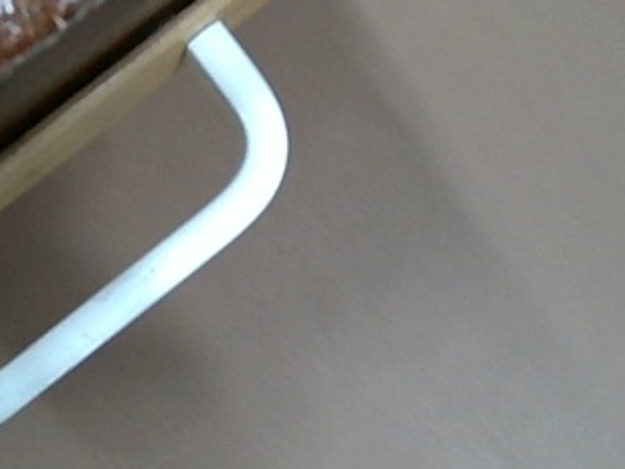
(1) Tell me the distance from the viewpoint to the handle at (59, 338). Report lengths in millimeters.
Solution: approx. 124 millimetres
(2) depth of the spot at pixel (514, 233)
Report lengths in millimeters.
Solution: approx. 304 millimetres
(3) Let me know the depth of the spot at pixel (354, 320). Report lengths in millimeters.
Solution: approx. 291 millimetres
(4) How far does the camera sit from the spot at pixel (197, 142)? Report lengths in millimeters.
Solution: approx. 284 millimetres
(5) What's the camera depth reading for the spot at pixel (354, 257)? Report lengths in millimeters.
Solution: approx. 292 millimetres
